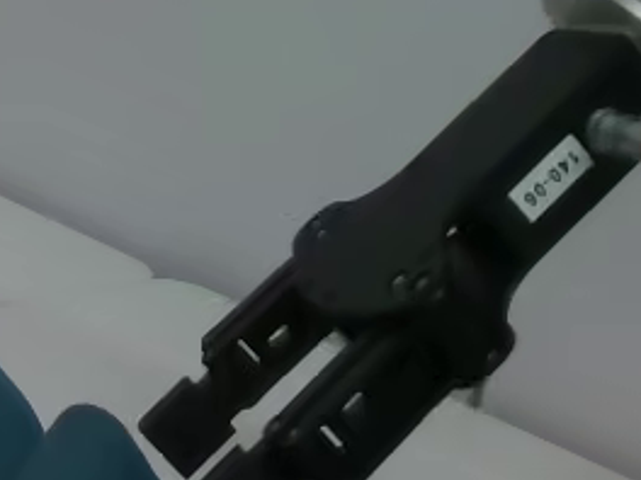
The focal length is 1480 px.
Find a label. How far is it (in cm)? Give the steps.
Pixel: (559, 170)
Edges: (521, 209), (583, 148)
Apparent size = √((583 − 521)² + (209 − 148)²) = 87 px
True size ≈ 2.5 cm
Distance from the camera = focal length × true size ÷ apparent size = 1480 × 2.5 ÷ 87 = 42.5 cm
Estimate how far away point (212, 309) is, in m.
0.819
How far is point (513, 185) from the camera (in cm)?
40.7
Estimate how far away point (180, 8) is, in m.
0.885
